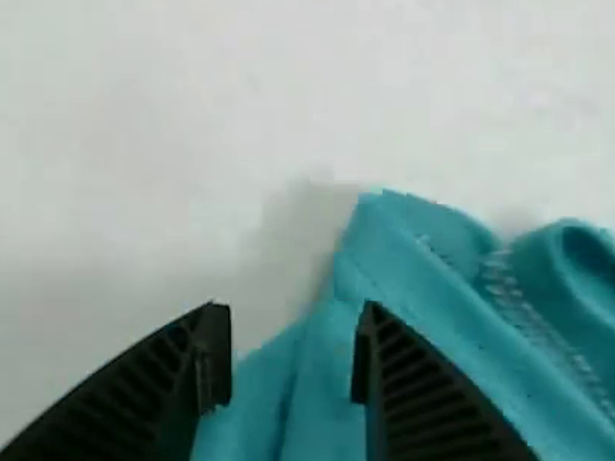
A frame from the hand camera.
- distance camera the point at (32, 183)
In inches, please.
= 7.0
- Find the distance between the point at (215, 77) and the camera. In inches, please.
= 7.0
- Tell which is farther away: the point at (519, 232) or the point at (139, 411).
= point at (519, 232)
- Give me the range from the camera to the point at (596, 73). In inches, please.
= 7.0
- How far is the point at (408, 23) from me, looking through this camera (inches)?
= 7.0
- Distance of the point at (549, 201) from the lens (inches)?
= 7.0
